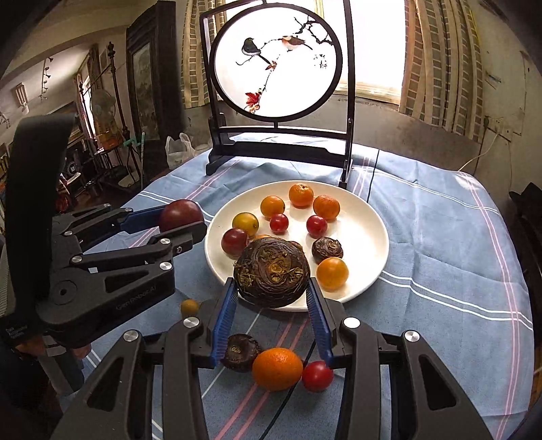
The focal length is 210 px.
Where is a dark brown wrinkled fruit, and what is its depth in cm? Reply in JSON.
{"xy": [271, 271], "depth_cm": 11.1}
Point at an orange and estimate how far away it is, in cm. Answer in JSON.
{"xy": [277, 369], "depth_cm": 14.5}
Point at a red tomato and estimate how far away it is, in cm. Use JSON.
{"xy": [317, 378], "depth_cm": 14.6}
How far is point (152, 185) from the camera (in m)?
0.48
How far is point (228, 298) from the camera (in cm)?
9.9
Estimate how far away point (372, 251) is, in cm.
25.8
